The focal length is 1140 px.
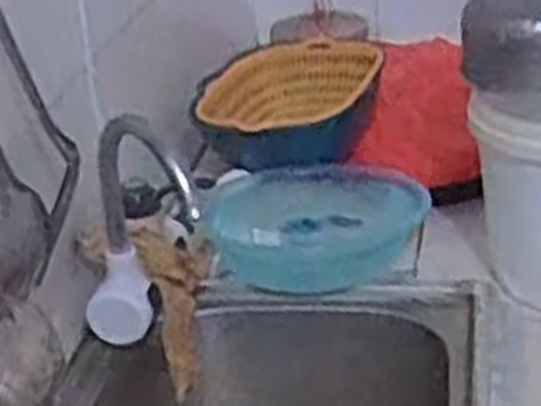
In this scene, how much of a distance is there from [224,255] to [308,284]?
9.0 centimetres

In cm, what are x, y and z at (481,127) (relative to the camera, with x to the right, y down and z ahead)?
(19.2, -6.8, 103.3)

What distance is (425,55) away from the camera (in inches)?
60.92

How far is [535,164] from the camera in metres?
0.981

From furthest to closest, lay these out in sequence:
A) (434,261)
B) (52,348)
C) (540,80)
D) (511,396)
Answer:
(434,261)
(540,80)
(511,396)
(52,348)

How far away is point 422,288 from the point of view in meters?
1.129

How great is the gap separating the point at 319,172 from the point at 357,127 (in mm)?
124

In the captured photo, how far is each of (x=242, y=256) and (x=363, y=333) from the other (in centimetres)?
14.5

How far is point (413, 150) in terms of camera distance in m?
1.398

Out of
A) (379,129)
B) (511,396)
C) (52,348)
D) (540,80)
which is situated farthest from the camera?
(379,129)

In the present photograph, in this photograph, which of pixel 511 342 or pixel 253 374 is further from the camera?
pixel 253 374

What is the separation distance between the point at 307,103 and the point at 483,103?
382 millimetres

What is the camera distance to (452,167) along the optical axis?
55.52 inches

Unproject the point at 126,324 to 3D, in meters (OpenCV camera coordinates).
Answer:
(-0.131, 0.110, 1.043)

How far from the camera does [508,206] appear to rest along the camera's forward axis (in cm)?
106.7

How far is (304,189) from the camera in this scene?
124.3 cm

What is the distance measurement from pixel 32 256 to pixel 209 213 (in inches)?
11.80

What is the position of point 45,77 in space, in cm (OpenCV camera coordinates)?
(-21.3, -11.9, 109.5)

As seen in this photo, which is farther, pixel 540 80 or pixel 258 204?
pixel 258 204

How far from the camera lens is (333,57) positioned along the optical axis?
1.374 meters

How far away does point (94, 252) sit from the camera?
1.063 m

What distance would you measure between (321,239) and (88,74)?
0.292m
